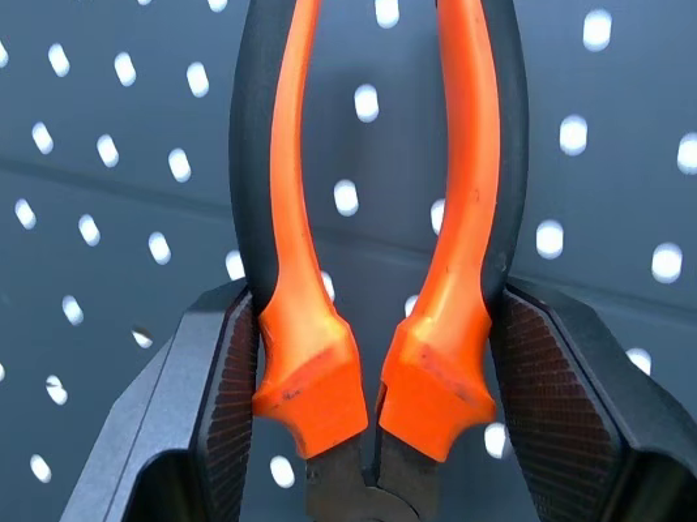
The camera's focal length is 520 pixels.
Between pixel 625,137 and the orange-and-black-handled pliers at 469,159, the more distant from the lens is pixel 625,137.
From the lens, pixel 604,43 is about one hundred seventeen millimetres away.
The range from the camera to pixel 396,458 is eighty-five millimetres.
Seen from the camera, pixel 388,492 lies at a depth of eighty-six millimetres.
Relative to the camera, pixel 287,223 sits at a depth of eighty-two millimetres.
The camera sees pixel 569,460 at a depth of seventy-one millimetres.
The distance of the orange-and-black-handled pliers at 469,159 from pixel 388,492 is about fifty-six millimetres.
